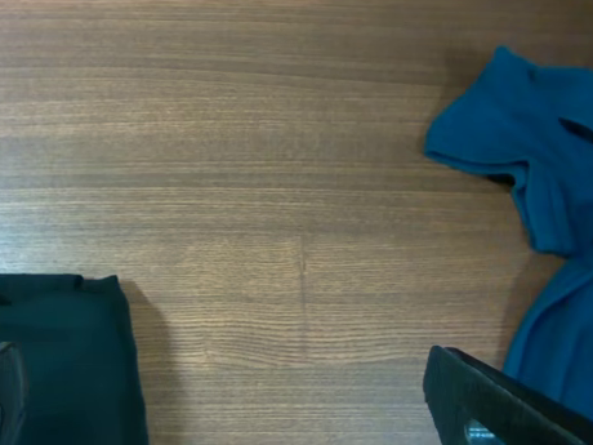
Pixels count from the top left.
### How far left or right of the fingertips is the dark cloth near <53, 314>?
(A) 128 millimeters to the left
(B) 128 millimeters to the right
A

### Is the gripper going to be short of the dark cloth near <53, 314> even after moving 120 millimeters in the direction it points?
(A) Yes
(B) No
A

